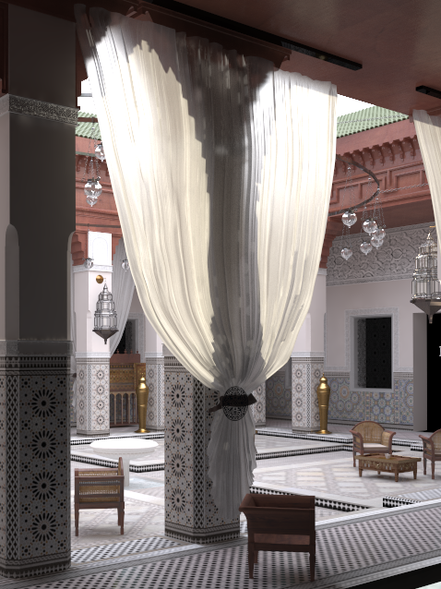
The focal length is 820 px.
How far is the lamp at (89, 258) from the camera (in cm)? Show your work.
Endpoints: (89, 225), (84, 266)
Physical span ≈ 32.5 cm
Apparent span = √((89 - 84)² + (266 - 225)²) = 41 px
Depth = focal length × physical span / apparent span = 820 × 32.5 / 41 = 650.0 cm
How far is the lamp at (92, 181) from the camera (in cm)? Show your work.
Endpoints: (89, 159), (95, 203)
Physical span ≈ 31.1 cm
Apparent span = √((95 - 89)² + (203 - 159)²) = 44 px
Depth = focal length × physical span / apparent span = 820 × 31.1 / 44 = 579.6 cm
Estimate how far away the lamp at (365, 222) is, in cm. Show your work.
Endpoints: (366, 205), (365, 255)
Physical span ≈ 34.5 cm
Apparent span = √((366 - 365)² + (255 - 205)²) = 50 px
Depth = focal length × physical span / apparent span = 820 × 34.5 / 50 = 565.8 cm
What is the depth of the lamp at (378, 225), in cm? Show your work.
Endpoints: (377, 196), (377, 248)
Physical span ≈ 33.4 cm
Apparent span = 248 - 196 = 52 px
Depth = focal length × physical span / apparent span = 820 × 33.4 / 52 = 526.7 cm
